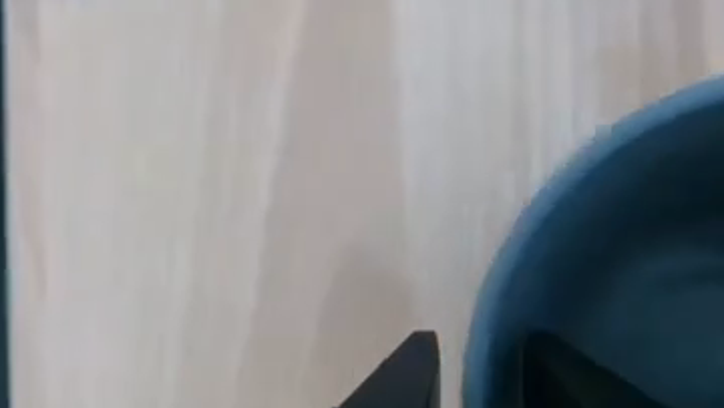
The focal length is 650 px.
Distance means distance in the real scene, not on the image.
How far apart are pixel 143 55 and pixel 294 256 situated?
66 mm

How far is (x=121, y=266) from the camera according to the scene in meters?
0.174

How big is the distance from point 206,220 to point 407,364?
9.9 cm

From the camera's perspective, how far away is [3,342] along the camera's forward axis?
217mm

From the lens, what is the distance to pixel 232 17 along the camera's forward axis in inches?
7.03

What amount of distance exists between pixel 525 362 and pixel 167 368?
0.107m

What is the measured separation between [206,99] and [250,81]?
12 millimetres

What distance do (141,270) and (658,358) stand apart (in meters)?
0.128

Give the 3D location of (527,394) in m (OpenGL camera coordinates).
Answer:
(0.025, -0.029, -0.094)

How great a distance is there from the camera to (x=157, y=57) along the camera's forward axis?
7.05 inches

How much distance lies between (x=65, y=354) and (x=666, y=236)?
149mm

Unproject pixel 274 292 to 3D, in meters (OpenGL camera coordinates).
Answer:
(-0.022, -0.023, -0.171)

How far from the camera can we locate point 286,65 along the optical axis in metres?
0.177

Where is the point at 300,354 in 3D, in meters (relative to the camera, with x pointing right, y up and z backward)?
(-0.016, -0.039, -0.169)

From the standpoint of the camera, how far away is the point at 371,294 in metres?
0.170

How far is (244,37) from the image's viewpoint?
0.584ft

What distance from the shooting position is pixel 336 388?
0.168m

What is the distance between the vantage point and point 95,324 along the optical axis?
6.79 inches
